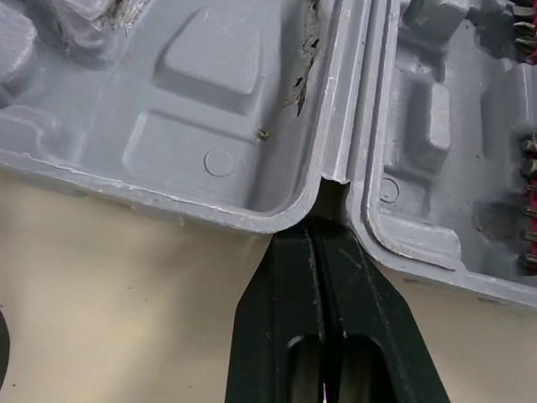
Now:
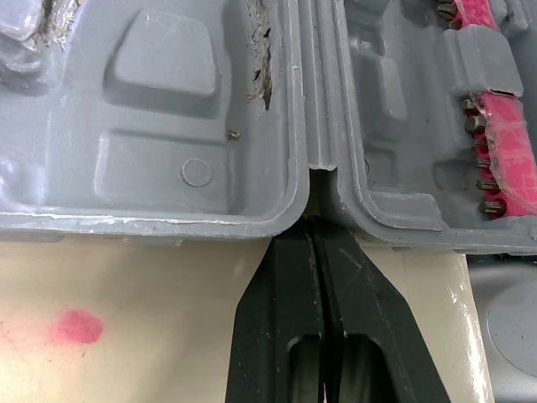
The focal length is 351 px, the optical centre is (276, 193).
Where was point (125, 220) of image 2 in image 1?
moved
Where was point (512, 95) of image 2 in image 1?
out of view
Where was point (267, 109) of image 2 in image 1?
moved
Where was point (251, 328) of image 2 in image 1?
on the gripper
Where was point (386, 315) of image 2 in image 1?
on the gripper
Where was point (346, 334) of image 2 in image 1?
on the gripper
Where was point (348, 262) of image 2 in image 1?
on the gripper
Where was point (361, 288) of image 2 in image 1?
on the gripper
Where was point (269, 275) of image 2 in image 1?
on the gripper
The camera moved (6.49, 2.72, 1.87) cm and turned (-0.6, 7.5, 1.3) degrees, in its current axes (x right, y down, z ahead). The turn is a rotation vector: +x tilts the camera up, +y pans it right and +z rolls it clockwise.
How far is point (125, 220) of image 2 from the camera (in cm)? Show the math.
Same point in image 1: it moved, so can't triangulate
Depth by eye ≈ 6.8 cm
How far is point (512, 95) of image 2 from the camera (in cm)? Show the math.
Same point in image 1: out of view, so can't triangulate
Depth by eye ≈ 12.5 cm
